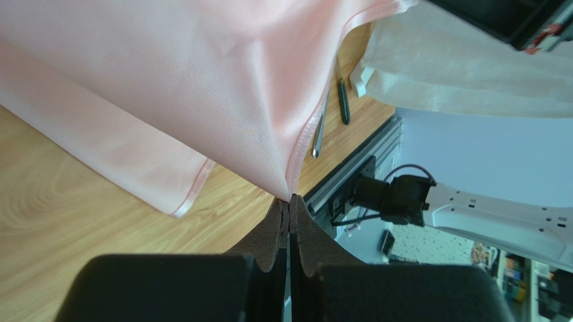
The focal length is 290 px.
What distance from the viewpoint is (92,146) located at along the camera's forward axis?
0.634 ft

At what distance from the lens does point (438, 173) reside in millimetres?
802

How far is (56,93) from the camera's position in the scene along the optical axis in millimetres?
171

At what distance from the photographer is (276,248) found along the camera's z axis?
80mm

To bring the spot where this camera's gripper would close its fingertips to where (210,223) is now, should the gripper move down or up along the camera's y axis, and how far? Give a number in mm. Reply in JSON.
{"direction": "down", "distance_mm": 42}

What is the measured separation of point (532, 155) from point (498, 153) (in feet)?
0.210

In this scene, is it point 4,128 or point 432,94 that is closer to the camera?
point 4,128

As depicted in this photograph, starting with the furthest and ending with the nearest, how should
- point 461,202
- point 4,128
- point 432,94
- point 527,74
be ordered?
point 461,202
point 432,94
point 527,74
point 4,128

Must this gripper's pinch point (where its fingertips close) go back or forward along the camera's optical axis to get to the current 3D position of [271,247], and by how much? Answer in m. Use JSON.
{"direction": "back", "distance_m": 0.069}

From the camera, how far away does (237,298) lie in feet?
0.100

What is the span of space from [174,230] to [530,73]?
1.469 ft

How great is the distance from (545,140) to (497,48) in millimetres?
394

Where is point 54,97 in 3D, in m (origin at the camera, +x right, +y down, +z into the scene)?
(-0.140, -0.039, 0.170)

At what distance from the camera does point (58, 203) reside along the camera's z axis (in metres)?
0.184

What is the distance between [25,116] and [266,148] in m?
0.139

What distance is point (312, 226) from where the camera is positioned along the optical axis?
100 mm

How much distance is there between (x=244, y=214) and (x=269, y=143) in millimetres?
211

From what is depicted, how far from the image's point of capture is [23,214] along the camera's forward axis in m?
0.171

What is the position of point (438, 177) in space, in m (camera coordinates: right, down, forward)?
(0.411, 0.038, 0.802)

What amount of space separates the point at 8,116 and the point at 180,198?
128 mm

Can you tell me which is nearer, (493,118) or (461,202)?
(461,202)

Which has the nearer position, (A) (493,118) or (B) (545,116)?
(B) (545,116)

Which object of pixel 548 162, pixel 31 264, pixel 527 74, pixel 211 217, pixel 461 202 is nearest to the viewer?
pixel 31 264

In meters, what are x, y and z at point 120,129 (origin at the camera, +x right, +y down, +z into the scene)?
(-0.121, -0.024, 0.204)

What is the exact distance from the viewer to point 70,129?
180 millimetres

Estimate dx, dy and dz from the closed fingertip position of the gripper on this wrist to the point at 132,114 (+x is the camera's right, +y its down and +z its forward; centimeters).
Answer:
(-10.6, -5.2, 4.4)

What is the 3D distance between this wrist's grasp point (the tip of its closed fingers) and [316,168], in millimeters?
313
